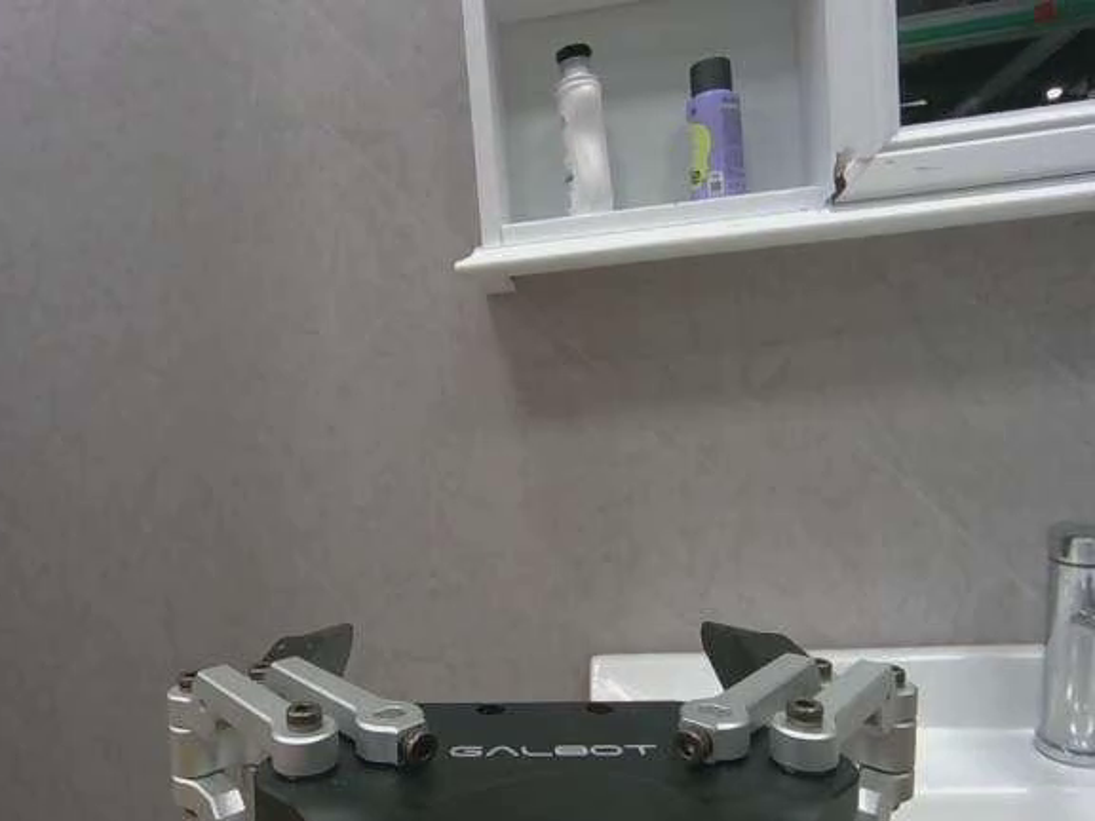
Input: How far apart, point to point, are the shampoo at (713, 128) and the facial cleanser at (586, 132)?
A: 7.3 inches
B: 2.3 inches
C: 4.1 inches
D: 1.3 inches
Output: C
Input: Tell me how wide the shampoo at (713, 128) is.
A: 0.9 inches
B: 1.6 inches
C: 0.5 inches
Output: B
Input: Measure the shampoo at (713, 128) for me, longest side.
A: 4.6 inches
B: 2.4 inches
Output: A
